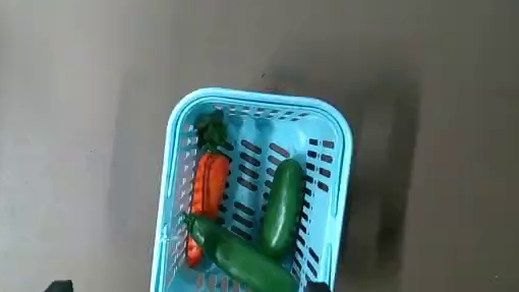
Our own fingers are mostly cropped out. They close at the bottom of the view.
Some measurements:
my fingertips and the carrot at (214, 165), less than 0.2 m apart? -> No.
